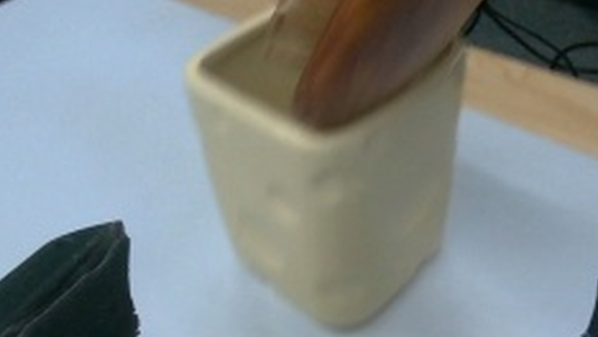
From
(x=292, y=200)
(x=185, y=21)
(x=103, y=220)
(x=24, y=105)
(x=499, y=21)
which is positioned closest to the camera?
(x=292, y=200)

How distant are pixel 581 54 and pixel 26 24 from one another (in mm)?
1428

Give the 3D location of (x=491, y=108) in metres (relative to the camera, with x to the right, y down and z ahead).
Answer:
(0.130, -0.040, 0.377)

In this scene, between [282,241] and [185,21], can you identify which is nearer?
[282,241]

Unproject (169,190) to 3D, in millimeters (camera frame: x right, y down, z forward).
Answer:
(-75, 13, 325)

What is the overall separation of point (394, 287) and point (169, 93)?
9.28 inches

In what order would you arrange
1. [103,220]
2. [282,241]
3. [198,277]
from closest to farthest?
[282,241] < [198,277] < [103,220]

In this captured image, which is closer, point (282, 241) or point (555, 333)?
point (282, 241)

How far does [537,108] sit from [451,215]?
0.437 ft

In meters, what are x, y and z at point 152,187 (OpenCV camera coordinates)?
(-0.086, 0.012, 0.328)

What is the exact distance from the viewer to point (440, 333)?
23.6 cm

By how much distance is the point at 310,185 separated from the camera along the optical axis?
7.01 inches

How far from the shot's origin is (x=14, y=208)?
0.326m

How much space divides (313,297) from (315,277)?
1.7 cm

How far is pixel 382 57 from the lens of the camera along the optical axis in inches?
6.15

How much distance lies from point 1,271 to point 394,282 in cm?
20.5

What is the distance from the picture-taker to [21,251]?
30.0 centimetres

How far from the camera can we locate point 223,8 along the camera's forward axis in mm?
515

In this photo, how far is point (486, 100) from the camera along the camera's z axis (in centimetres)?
38.4

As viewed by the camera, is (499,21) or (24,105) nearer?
(24,105)

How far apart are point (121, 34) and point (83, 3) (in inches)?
3.21

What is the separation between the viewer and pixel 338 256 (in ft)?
0.664

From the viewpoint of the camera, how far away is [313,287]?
21.7 cm
